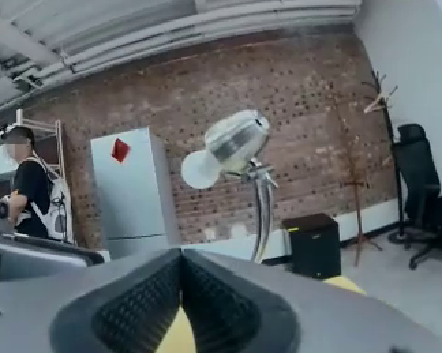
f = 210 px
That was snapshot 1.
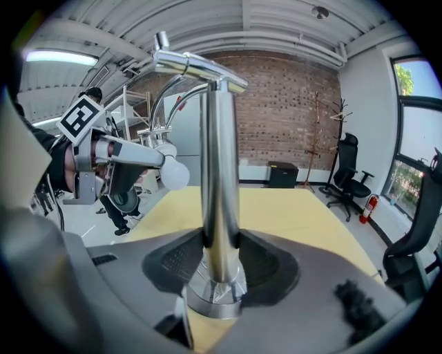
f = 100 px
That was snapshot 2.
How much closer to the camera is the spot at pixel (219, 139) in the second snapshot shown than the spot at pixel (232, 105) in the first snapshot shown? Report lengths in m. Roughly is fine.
2.0 m
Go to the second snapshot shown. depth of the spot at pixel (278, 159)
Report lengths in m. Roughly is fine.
about 1.8 m
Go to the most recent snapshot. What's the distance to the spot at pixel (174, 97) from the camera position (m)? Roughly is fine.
about 1.1 m
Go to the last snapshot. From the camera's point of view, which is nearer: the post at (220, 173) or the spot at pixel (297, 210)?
the post at (220, 173)
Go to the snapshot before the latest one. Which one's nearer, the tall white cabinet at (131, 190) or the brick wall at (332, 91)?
the tall white cabinet
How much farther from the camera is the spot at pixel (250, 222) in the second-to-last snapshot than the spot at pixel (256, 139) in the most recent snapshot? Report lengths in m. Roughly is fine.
0.4 m
